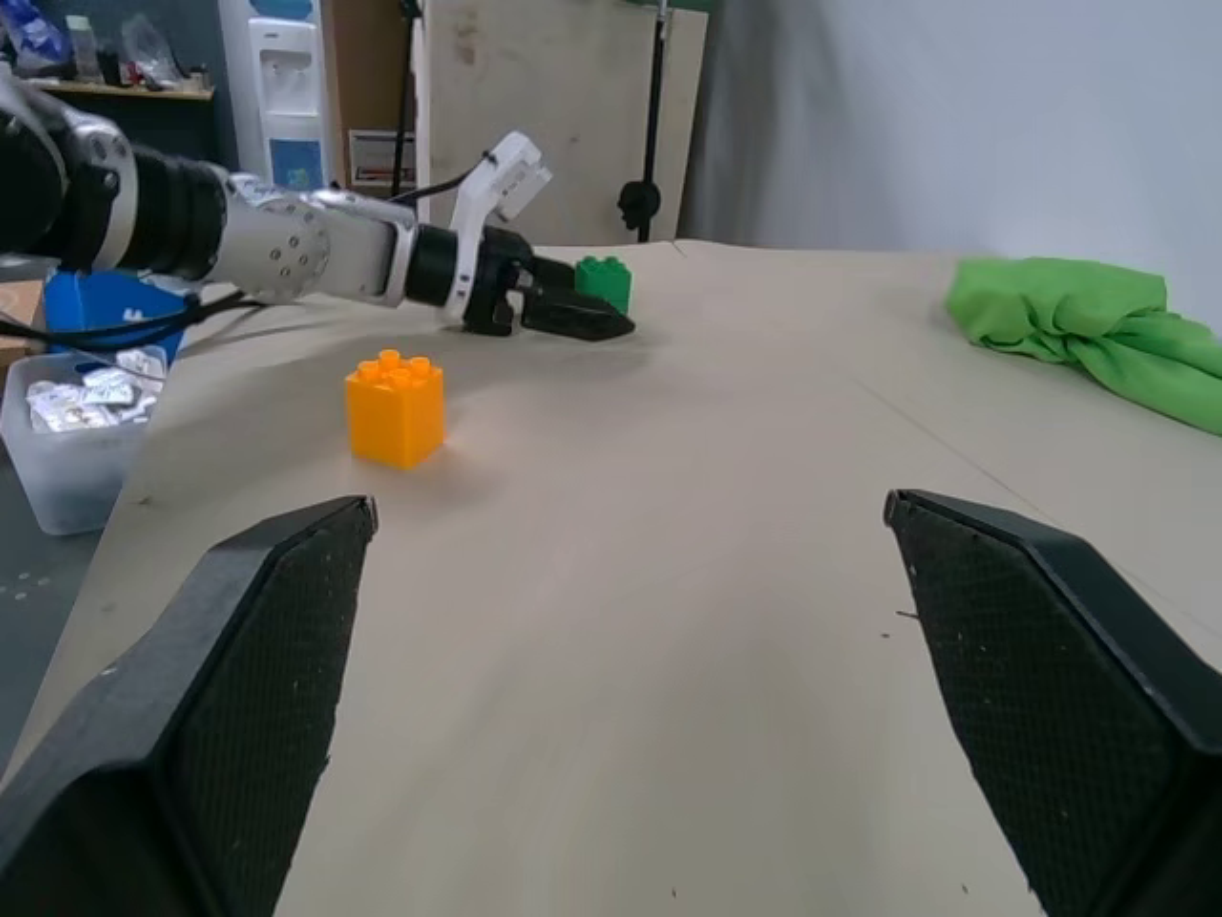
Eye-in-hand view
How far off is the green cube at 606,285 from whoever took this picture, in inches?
About 20.6 in from the camera.
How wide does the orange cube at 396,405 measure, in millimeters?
About 43 mm across.
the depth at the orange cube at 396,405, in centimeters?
It's roughly 32.7 cm from the lens.
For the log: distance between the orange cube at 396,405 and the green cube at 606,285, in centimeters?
approx 23.7 cm
